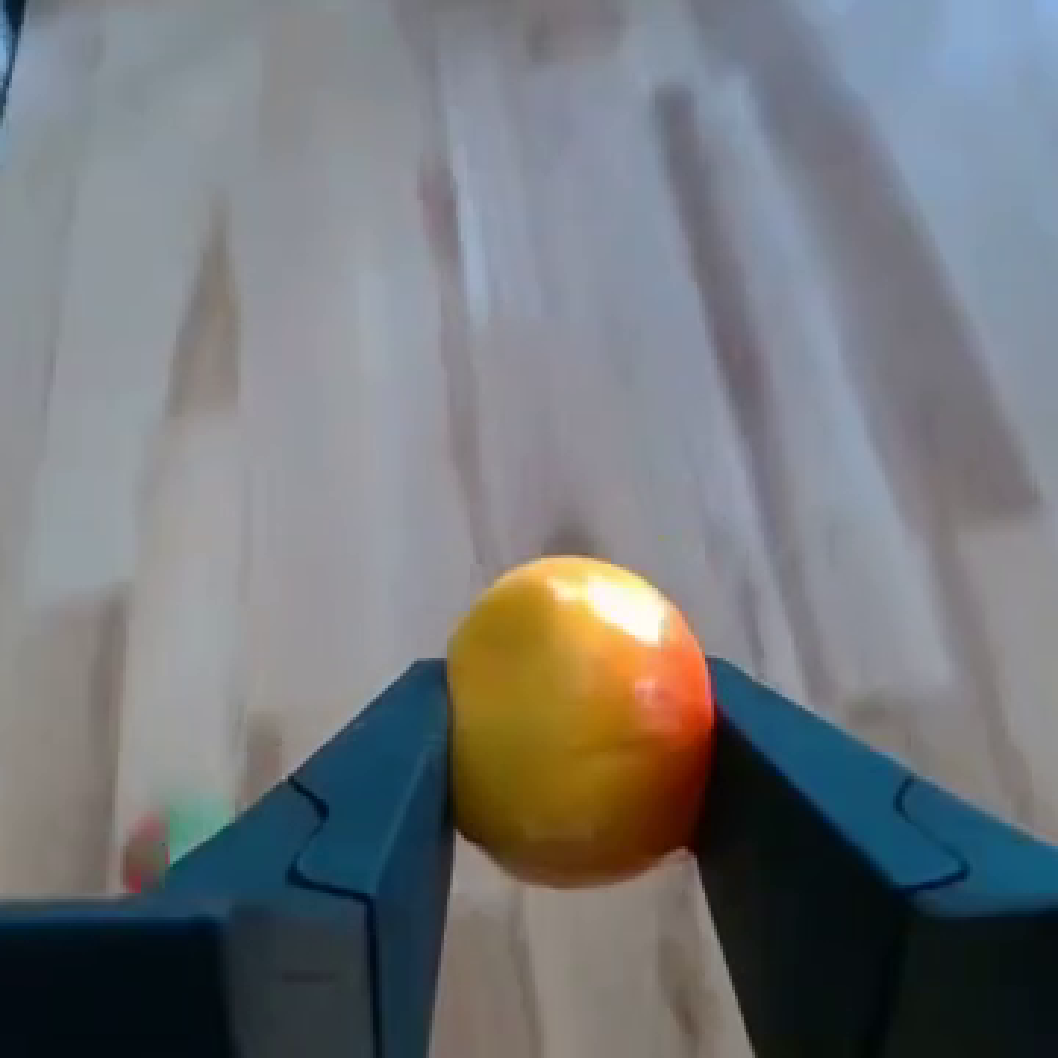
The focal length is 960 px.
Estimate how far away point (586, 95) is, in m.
0.420
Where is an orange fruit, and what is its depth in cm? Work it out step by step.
Pixel: (577, 680)
Edge pixels: (580, 559), (580, 883)
Size in the image = 883 − 559 = 324 px
Actual size ≈ 3.1 cm
Distance from the camera = focal length × actual size ÷ size in the image = 960 × 3.1 ÷ 324 = 9.2 cm
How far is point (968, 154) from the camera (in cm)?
37.1
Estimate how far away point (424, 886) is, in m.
0.077
